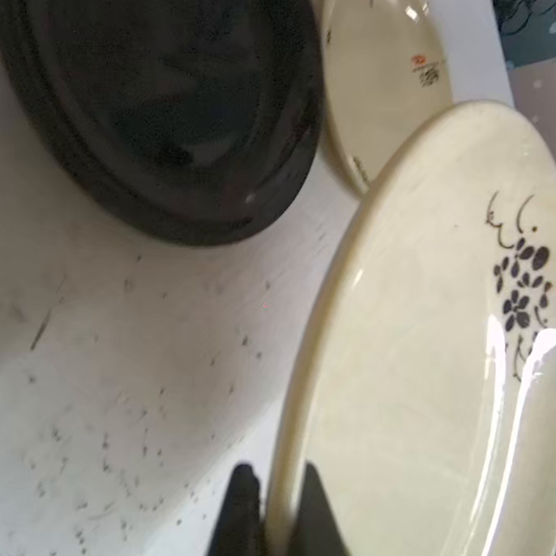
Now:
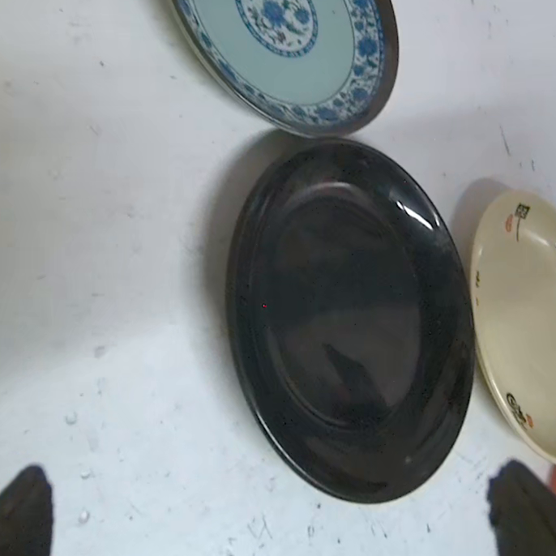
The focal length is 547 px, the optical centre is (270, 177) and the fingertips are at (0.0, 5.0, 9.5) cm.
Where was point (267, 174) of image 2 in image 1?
out of view
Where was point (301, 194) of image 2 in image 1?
out of view
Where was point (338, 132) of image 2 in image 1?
out of view
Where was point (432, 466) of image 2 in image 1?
[277, 207]
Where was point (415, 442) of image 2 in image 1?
[259, 177]
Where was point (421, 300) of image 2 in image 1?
[262, 9]
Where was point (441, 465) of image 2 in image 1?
[286, 210]
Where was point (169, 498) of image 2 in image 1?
out of view
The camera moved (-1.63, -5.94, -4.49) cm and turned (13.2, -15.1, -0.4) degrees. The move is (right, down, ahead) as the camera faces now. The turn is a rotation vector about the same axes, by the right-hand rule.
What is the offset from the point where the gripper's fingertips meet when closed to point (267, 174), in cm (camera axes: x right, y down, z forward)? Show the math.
Same point in image 1: out of view, so can't triangulate
Depth by eye ≈ 23.8 cm
Right of the camera = (x - centre x) × depth / focal length = (267 - 270) × 23.8 / 547 = -0.1 cm
Down from the camera = (y - centre y) × depth / focal length = (174 - 177) × 23.8 / 547 = -0.1 cm
Offset = (right, down, depth) - fingertips = (-0.1, -0.1, 23.8) - (0.0, 5.0, 9.5) = (-0.1, -5.1, 14.3) cm
Would the fingertips close on that exact spot? no
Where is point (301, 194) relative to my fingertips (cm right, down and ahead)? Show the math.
Same point in image 1: out of view, so can't triangulate
Depth by eye ≈ 25.0 cm
Right of the camera = (x - centre x) × depth / focal length = (301 - 270) × 25.0 / 547 = 1.4 cm
Down from the camera = (y - centre y) × depth / focal length = (194 - 177) × 25.0 / 547 = 0.8 cm
Offset = (right, down, depth) - fingertips = (1.4, 0.8, 25.0) - (0.0, 5.0, 9.5) = (1.4, -4.2, 15.5) cm
Would the fingertips close on that exact spot? no
